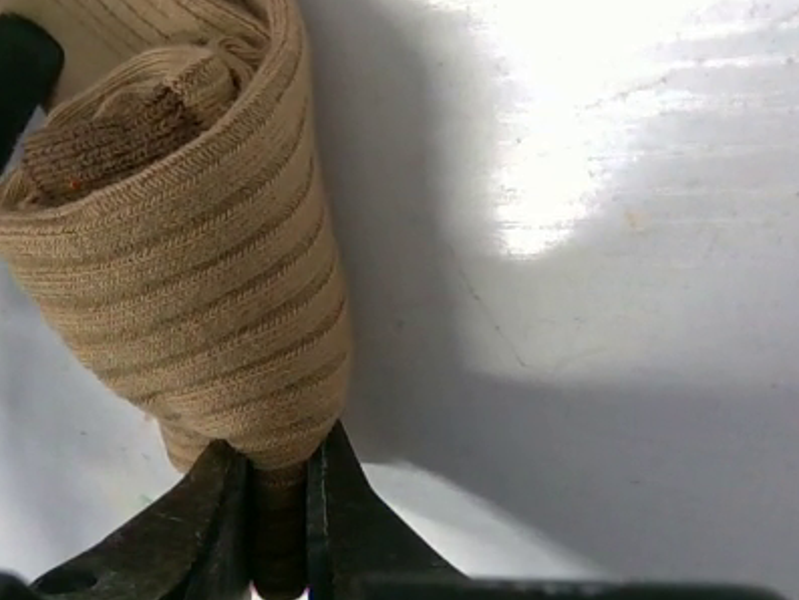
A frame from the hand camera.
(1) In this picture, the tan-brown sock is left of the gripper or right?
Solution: left
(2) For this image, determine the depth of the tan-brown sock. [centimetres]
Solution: 10.1 centimetres
